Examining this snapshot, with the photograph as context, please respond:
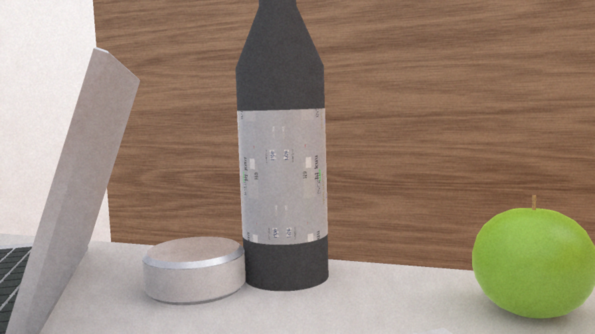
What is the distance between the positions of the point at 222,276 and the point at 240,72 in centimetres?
16.6

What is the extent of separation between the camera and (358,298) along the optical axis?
0.410 metres

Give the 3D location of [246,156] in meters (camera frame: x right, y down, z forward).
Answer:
(-0.043, -0.009, 0.431)

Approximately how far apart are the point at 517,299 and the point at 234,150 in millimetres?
621

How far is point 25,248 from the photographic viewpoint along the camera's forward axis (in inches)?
21.27

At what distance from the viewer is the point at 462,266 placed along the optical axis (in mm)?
790

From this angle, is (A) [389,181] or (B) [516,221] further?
(A) [389,181]

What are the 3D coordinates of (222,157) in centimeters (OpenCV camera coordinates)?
(-13.1, -1.7, 90.7)

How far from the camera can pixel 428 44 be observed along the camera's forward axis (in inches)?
30.14

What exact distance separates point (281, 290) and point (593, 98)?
0.532m

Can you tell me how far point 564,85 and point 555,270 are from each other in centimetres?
46.7

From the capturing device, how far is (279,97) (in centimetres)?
41.1

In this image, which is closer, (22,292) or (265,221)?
(22,292)

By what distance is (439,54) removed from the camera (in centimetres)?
76.2

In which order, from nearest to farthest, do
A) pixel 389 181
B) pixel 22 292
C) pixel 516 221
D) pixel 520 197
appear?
pixel 22 292 < pixel 516 221 < pixel 520 197 < pixel 389 181

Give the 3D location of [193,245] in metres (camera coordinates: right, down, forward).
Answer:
(-0.090, 0.068, 0.449)

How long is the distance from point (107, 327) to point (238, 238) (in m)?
0.548

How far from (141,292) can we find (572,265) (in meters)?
0.328

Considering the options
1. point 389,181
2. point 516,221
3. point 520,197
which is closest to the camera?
point 516,221

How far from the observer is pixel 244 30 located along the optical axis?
863mm

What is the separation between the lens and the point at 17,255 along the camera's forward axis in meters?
0.514

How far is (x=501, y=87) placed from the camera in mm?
739
